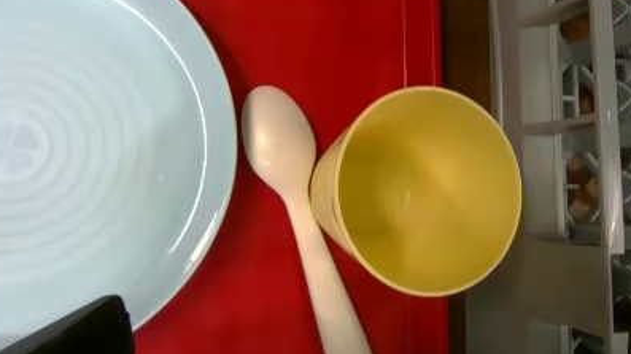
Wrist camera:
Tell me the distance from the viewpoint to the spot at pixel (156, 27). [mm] Its depth is about 240 mm.
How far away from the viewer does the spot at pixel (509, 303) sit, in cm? Depth: 24.1 cm.
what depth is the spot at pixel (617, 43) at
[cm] Roughly 24.6 cm.
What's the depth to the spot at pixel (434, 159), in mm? Around 234 mm.
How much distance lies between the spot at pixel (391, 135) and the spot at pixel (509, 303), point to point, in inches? Looks like 3.9 in.
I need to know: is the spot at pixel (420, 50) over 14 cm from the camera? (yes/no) Yes.
